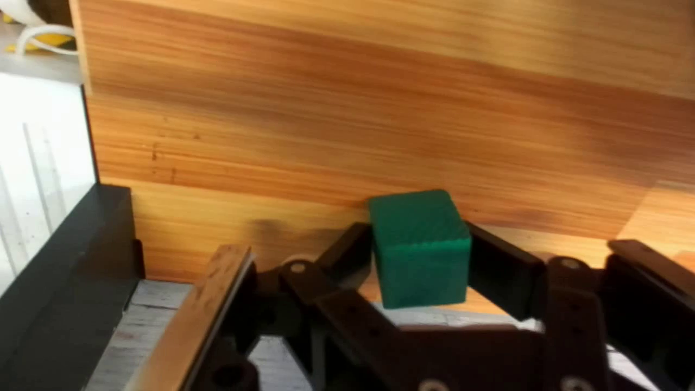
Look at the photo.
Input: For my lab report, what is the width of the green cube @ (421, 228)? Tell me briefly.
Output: The green cube @ (421, 228) is roughly 3.2 centimeters across.
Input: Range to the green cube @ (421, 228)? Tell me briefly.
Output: The green cube @ (421, 228) appears at a camera distance of 13.8 centimeters.
